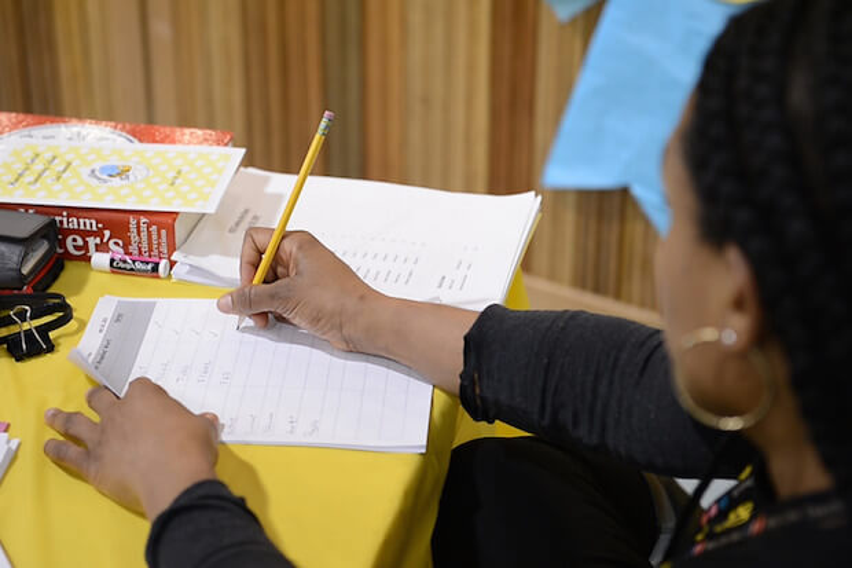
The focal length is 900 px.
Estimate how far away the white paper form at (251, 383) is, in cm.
81.2
